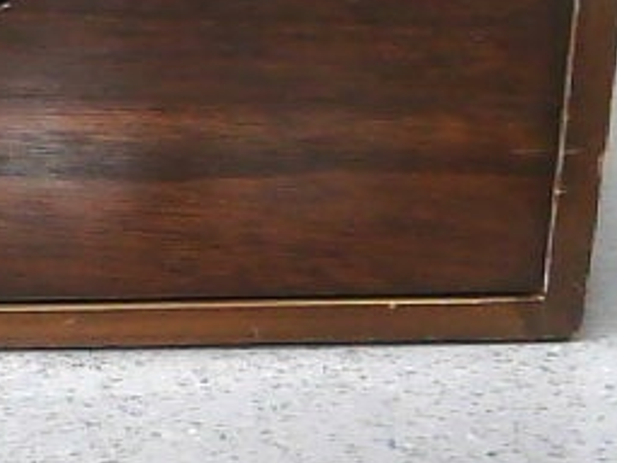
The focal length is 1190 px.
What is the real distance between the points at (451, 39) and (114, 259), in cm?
11.0
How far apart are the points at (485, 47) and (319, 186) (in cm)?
5.7
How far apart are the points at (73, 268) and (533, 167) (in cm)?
13.2
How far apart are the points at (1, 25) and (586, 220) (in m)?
0.170
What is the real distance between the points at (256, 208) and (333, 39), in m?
0.050
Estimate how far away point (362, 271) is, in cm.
34.0
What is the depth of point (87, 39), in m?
0.316
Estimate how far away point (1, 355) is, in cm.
34.5
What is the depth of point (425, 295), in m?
0.343
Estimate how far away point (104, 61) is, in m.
0.317
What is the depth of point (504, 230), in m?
0.335
